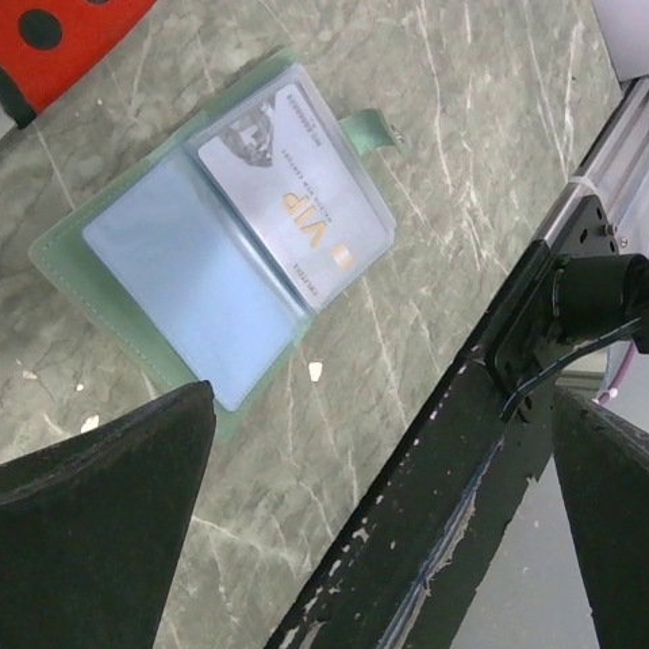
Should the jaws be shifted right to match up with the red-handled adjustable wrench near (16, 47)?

no

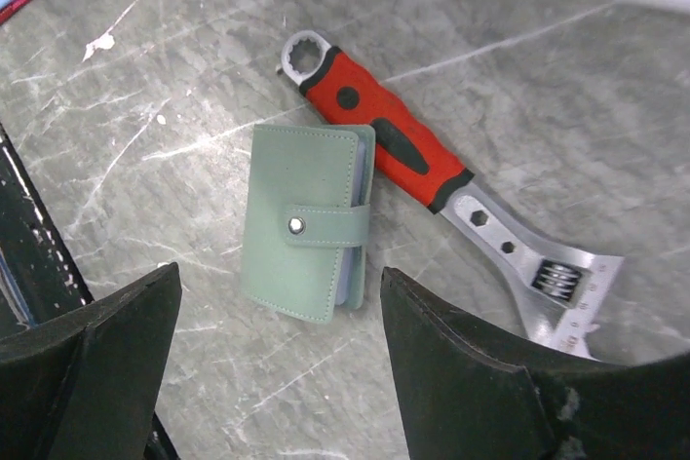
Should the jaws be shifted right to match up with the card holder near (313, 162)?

yes

